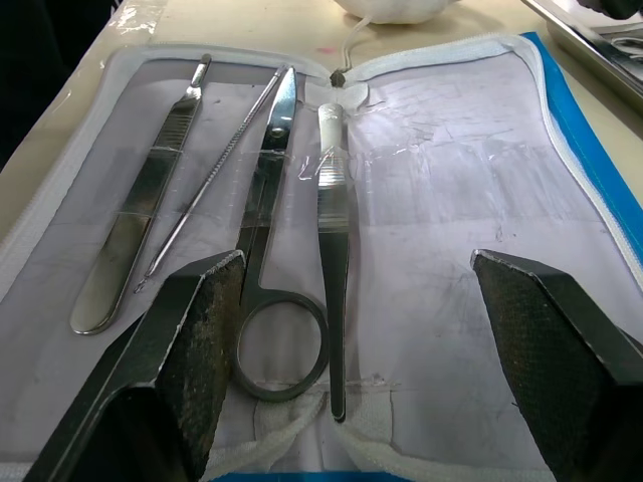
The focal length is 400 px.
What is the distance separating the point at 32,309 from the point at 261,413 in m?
0.06

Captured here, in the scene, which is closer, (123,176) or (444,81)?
(123,176)

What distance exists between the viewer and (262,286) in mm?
96

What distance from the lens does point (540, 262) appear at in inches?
3.82

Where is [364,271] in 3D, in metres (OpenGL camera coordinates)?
(0.011, -0.009, -0.099)

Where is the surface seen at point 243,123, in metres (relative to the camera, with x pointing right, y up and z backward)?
(-0.027, 0.039, -0.134)

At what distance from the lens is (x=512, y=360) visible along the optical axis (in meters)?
0.08

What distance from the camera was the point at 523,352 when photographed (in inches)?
2.94

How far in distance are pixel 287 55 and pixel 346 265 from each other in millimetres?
108

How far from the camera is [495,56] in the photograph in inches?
6.50

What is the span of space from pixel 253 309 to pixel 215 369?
16mm

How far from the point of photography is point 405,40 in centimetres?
18.8

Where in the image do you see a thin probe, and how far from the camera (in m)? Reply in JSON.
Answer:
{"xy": [207, 181], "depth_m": 0.116}

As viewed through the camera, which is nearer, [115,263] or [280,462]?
[280,462]

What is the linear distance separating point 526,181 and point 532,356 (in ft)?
0.21

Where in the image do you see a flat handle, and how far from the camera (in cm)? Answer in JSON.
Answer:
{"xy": [142, 225], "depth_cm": 10.6}

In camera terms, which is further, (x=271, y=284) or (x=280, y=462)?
(x=271, y=284)

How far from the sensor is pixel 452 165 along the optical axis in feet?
0.41

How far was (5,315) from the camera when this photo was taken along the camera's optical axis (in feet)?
0.29
